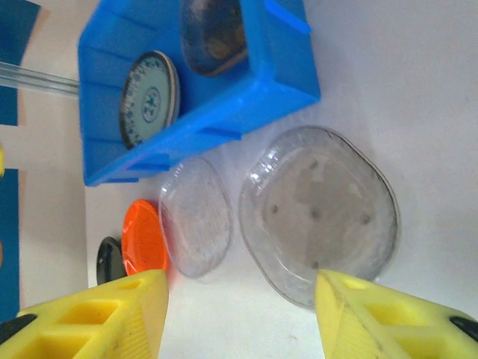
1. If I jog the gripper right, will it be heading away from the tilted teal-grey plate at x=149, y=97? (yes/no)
Yes.
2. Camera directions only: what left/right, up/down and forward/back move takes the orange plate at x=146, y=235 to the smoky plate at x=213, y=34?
12.2 cm right, 26.4 cm up and 13.7 cm back.
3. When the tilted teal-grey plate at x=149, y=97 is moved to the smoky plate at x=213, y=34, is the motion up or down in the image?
Up.
